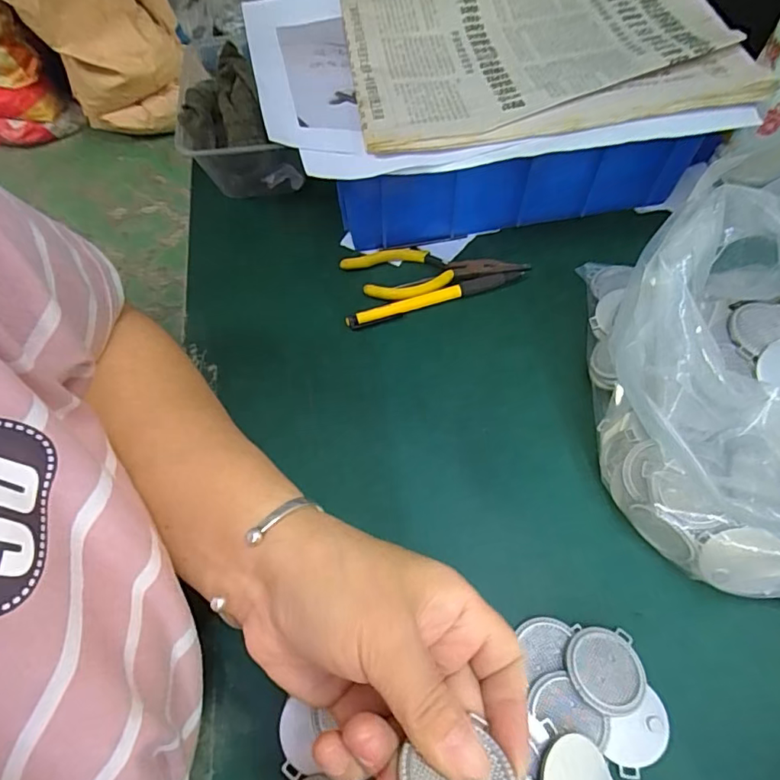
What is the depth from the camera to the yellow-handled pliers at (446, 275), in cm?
40.2
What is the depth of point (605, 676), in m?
0.27
